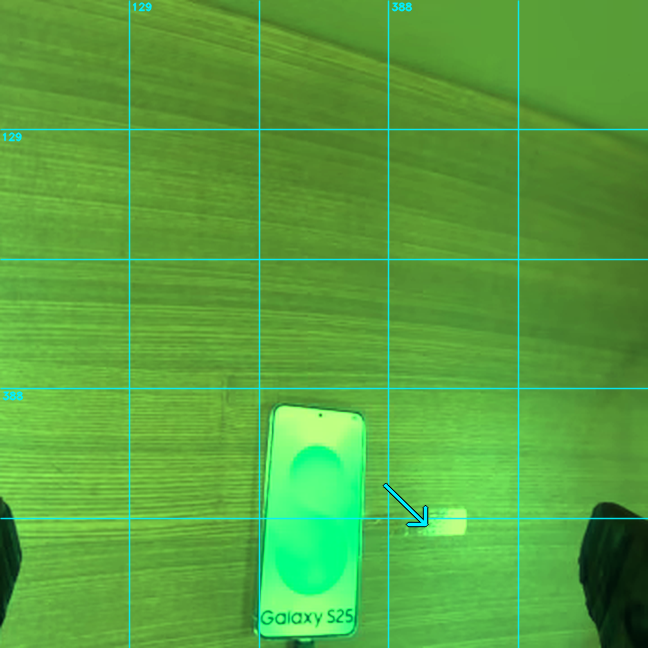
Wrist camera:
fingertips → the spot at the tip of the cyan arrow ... 35.7cm
